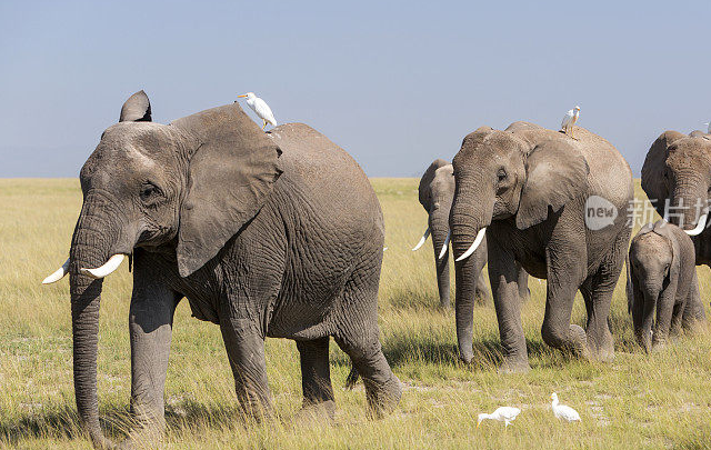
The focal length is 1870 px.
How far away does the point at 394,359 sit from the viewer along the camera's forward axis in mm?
18662

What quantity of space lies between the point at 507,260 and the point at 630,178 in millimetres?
2618

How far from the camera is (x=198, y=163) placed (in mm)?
10936

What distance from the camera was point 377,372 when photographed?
44.9 feet

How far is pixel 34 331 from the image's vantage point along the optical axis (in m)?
20.8

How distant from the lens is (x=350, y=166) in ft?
42.2

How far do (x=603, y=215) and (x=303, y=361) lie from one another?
5058 millimetres

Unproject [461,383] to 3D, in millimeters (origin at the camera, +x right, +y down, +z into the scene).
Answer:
(960, 1437, 16903)

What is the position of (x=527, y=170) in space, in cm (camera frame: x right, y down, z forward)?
(151, -48, 1640)

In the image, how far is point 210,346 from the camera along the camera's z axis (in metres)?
19.4

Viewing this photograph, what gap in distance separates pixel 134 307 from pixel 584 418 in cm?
396

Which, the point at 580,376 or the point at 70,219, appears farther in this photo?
the point at 70,219

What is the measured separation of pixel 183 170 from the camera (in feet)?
35.5

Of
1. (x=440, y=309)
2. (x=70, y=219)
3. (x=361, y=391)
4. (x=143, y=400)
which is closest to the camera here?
(x=143, y=400)

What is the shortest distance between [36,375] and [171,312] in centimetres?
569

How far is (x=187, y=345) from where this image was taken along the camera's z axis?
19.4 metres

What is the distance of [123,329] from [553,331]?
5820mm

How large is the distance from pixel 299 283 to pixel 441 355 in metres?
6.68

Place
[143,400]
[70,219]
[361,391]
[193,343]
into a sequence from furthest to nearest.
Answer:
[70,219] > [193,343] > [361,391] > [143,400]

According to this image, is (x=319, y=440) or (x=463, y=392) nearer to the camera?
(x=319, y=440)

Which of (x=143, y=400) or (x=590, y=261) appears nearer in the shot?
(x=143, y=400)

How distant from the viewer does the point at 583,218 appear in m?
17.1

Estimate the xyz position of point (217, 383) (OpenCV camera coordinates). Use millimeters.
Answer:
(-1152, 1323, 15601)
